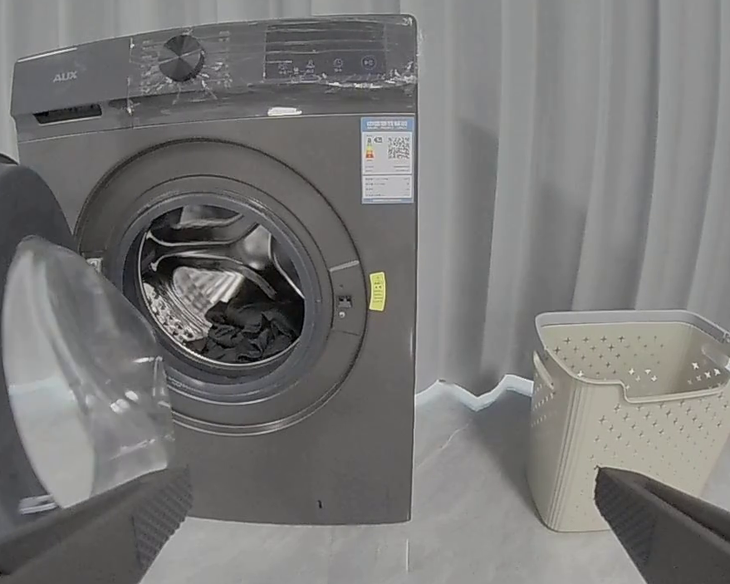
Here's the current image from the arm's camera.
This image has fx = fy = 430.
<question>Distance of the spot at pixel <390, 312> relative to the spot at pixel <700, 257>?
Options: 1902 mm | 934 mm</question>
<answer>934 mm</answer>
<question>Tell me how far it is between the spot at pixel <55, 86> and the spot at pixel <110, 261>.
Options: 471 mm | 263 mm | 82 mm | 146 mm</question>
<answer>263 mm</answer>
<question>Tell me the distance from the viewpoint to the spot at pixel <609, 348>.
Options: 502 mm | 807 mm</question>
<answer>807 mm</answer>
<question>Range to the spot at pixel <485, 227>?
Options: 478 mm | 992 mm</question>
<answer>992 mm</answer>
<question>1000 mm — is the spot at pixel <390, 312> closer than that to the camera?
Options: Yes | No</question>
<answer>Yes</answer>
